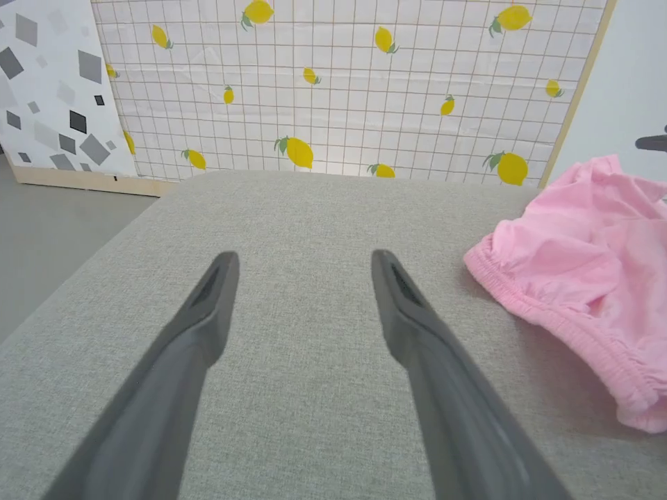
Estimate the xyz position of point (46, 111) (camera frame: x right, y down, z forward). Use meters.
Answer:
(-0.954, -0.465, 0.984)

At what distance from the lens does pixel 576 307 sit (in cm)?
23.8

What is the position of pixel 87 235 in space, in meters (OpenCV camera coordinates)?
(-0.766, -0.046, 0.960)

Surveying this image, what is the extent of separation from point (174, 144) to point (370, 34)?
2.160 feet

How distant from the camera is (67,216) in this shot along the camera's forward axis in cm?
103.5

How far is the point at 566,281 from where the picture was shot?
0.892ft

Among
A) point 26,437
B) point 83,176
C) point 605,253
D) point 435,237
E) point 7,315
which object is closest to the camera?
point 26,437

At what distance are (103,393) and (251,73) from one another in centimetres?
88.5

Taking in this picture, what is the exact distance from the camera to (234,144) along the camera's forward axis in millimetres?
1003

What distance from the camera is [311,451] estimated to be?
0.654 ft

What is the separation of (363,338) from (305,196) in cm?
22.9

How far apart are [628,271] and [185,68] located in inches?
40.26

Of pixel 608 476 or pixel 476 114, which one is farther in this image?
pixel 476 114

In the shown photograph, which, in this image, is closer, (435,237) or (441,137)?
(435,237)

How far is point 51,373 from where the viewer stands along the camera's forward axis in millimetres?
225

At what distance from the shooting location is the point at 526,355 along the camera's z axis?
255mm

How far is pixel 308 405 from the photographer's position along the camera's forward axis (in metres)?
0.218

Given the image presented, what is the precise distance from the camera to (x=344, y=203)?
1.369 feet

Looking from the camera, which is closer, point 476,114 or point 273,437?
point 273,437

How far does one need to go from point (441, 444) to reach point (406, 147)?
978 mm

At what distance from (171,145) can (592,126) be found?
1278 mm

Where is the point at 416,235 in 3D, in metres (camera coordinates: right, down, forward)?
(0.084, -0.017, 0.363)

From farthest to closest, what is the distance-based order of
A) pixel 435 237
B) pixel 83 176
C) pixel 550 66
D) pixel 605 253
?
1. pixel 83 176
2. pixel 550 66
3. pixel 435 237
4. pixel 605 253
